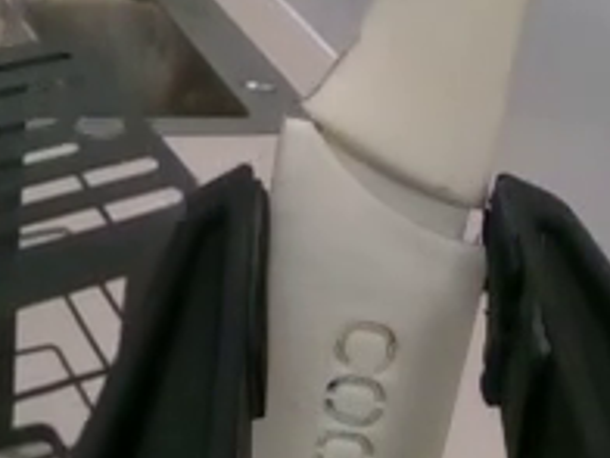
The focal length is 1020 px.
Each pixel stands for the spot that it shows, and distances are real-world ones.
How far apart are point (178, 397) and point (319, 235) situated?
2.6cm

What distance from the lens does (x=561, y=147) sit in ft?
2.44

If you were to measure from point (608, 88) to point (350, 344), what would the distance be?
0.64m

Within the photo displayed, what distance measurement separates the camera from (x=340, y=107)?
0.10m

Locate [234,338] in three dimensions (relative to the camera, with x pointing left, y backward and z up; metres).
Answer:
(0.006, -0.092, -0.010)

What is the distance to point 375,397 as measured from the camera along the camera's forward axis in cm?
11.2

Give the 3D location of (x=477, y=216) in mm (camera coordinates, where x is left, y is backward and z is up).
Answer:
(-18, -108, 1)

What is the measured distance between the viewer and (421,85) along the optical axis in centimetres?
10.0

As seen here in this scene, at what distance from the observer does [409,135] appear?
0.10 m

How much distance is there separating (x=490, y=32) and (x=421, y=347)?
34mm

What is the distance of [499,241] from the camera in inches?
4.18

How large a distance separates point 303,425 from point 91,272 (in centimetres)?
18.2

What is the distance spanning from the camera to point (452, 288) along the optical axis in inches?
4.24

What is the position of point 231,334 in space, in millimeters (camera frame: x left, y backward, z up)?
(7, -92, -10)

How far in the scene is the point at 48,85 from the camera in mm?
318

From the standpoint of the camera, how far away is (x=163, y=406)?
0.281 ft
